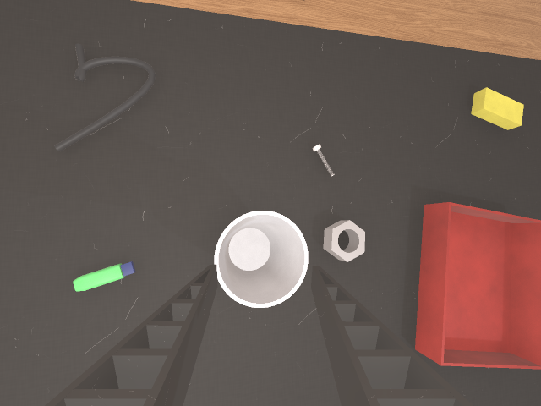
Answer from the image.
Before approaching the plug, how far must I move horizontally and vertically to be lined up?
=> 14.4 cm to the left and 3.1 cm down.
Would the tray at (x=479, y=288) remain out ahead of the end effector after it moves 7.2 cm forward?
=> Yep.
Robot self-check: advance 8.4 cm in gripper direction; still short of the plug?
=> Nope.
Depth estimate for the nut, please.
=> 27.1 cm.
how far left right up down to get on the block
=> 31.2 cm to the right and 12.4 cm up.
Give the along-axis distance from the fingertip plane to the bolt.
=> 13.7 cm.
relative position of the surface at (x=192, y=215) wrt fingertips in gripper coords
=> 7.4 cm to the left, 1.2 cm up and 9.2 cm forward.
